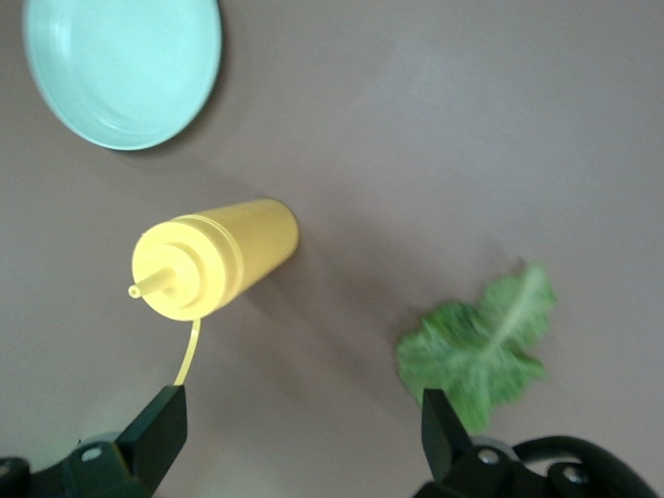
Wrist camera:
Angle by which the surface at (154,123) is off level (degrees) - 21 degrees
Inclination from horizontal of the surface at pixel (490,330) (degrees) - 32 degrees
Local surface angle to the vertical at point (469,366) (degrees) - 82 degrees
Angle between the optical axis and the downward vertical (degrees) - 16 degrees
